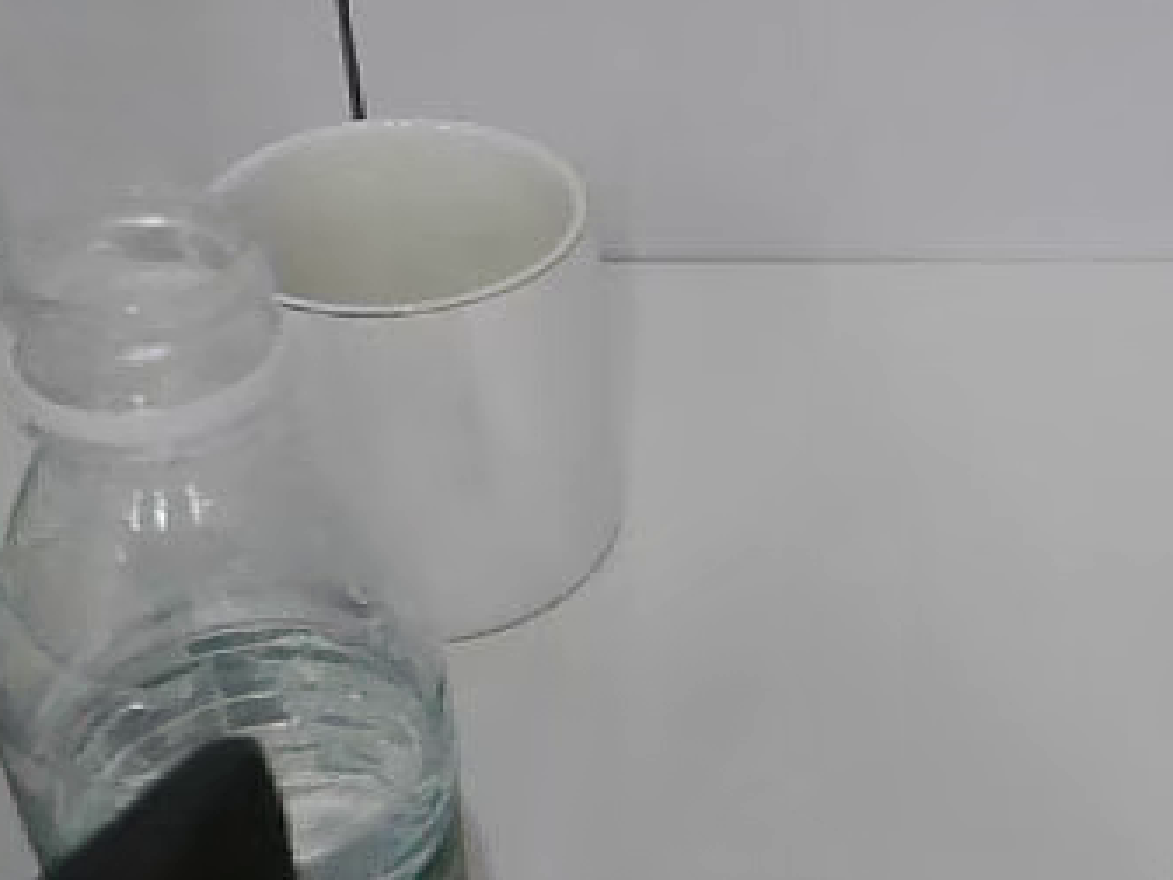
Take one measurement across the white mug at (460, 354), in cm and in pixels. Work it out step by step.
Real span ≈ 11.4 cm
Opposite edges: (374, 124), (553, 601)
Apparent span = √((553 - 374)² + (601 - 124)²) = 509 px
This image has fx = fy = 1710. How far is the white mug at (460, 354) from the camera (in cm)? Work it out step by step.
Depth = focal length × real span / apparent span = 1710 × 11.4 / 509 = 38.3 cm
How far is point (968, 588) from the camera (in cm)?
39.2
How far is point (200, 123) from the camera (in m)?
0.482
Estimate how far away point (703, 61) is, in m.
0.471
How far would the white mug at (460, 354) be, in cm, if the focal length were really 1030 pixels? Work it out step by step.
Depth = focal length × real span / apparent span = 1030 × 11.4 / 509 = 23.1 cm
